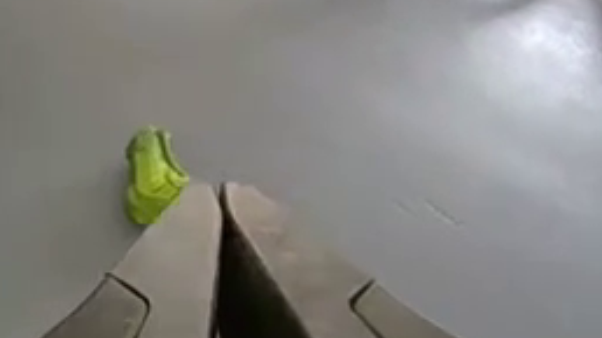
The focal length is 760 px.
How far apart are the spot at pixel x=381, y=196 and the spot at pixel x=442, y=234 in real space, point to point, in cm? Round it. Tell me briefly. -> Best guess: 3 centimetres.
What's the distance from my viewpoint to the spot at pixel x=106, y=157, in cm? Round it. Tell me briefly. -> Looks like 28 centimetres.
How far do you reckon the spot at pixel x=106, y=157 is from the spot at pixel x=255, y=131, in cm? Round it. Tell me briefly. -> About 7 centimetres, straight-line.
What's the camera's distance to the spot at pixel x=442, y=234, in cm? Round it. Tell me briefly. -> That's 33 centimetres.
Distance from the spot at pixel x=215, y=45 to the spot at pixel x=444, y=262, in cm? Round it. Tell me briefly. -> The distance is about 13 centimetres.
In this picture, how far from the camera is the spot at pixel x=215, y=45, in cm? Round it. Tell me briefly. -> Roughly 35 centimetres from the viewpoint.
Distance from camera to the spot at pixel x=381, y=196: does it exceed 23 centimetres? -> yes
